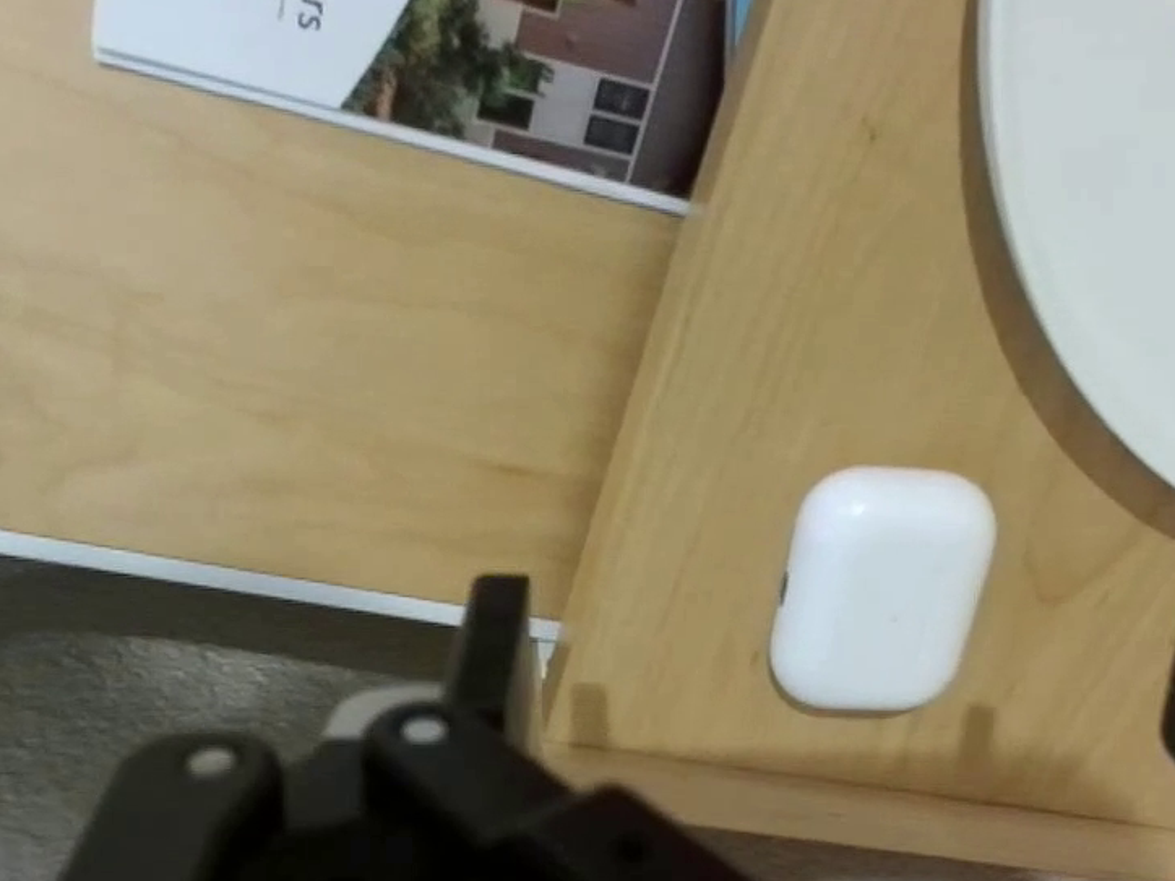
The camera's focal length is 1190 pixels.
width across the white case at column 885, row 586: 1.7 inches
